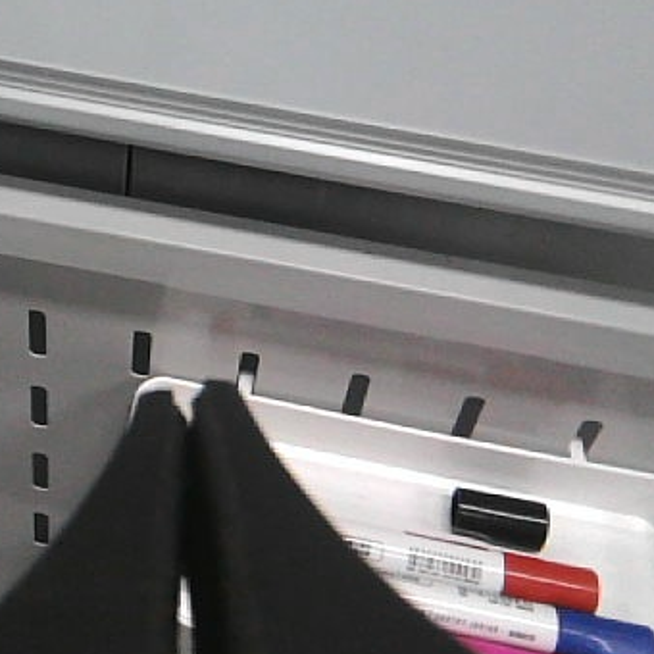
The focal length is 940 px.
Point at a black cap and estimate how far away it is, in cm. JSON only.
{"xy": [491, 518], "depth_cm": 33.5}
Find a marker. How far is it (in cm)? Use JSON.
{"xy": [414, 556], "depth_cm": 32.4}
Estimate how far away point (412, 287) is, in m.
0.300
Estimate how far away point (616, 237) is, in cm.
27.9
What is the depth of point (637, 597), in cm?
31.9
